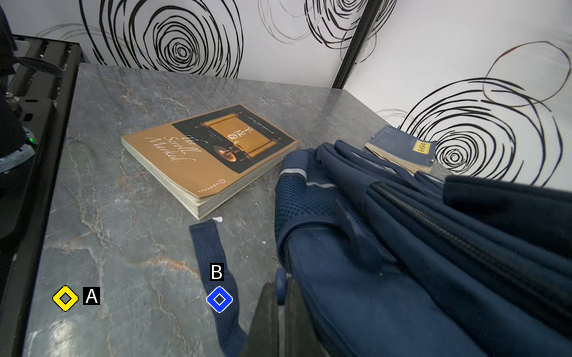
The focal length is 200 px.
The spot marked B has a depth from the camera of 169 millimeters.
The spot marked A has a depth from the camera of 144 millimeters.
